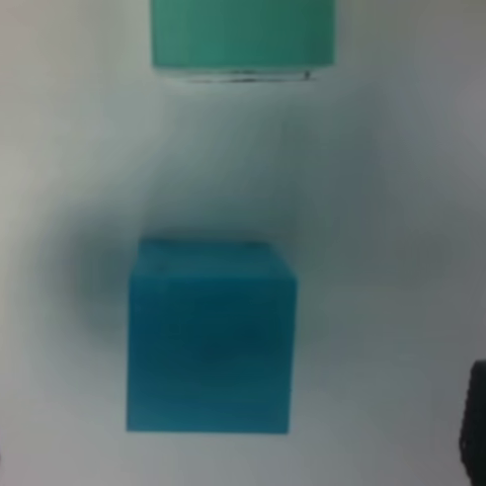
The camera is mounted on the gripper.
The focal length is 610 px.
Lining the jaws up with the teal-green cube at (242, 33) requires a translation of 0.7cm right and 6.4cm up.
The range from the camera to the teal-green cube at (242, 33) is 13.1cm.
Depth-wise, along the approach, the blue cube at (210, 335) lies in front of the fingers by 2.3cm.
